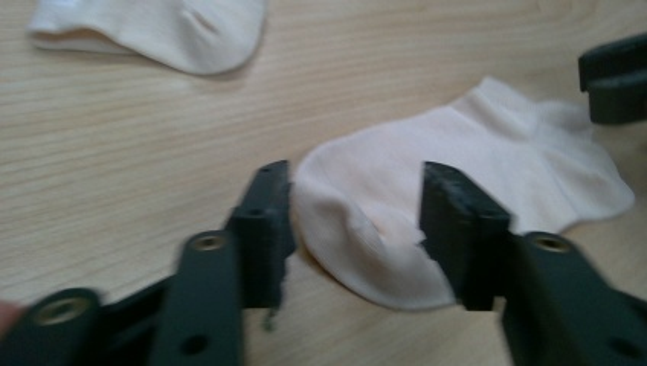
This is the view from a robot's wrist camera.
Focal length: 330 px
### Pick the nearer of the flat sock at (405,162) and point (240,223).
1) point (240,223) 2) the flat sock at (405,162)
1

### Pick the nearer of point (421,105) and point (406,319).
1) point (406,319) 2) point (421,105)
1

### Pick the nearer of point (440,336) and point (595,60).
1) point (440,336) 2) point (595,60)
1

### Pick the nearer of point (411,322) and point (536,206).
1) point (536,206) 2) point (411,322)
2

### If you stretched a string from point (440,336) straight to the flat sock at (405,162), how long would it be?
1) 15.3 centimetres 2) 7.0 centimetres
2

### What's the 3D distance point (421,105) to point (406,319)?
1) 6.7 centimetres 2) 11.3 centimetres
2

